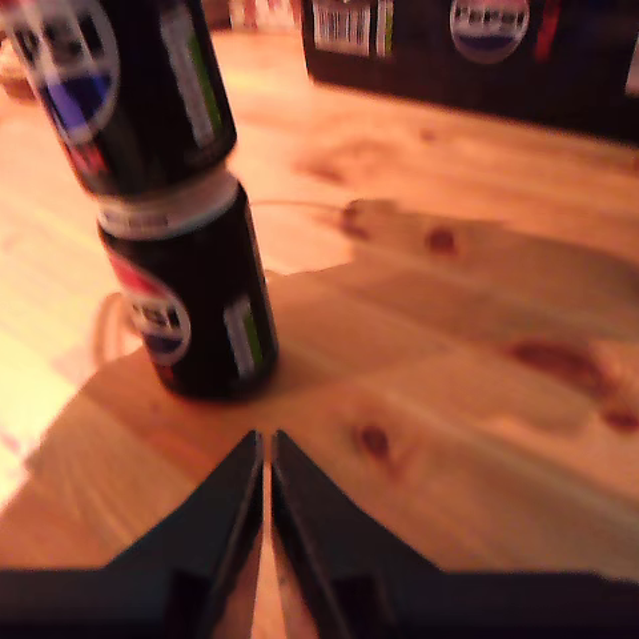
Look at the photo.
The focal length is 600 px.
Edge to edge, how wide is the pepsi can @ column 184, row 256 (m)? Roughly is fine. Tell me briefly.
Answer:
It measures about 0.06 m.
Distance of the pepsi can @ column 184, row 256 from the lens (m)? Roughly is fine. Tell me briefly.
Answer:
Its depth is about 0.24 m.
